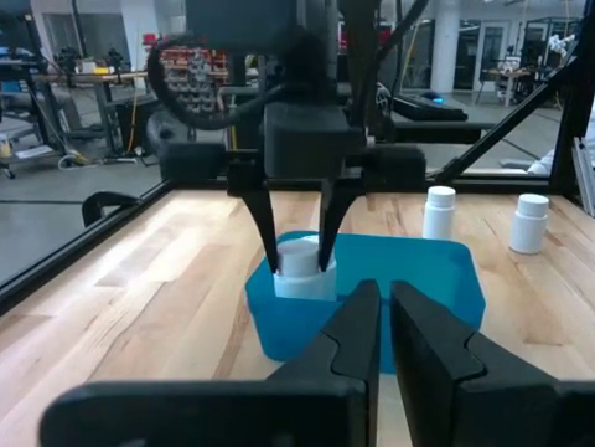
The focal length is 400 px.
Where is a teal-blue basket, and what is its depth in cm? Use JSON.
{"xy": [427, 262], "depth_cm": 41.6}
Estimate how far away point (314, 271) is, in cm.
33.6
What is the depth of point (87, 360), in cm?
35.1
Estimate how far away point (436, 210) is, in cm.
54.0
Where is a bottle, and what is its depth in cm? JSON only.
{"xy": [528, 227], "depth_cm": 52.2}
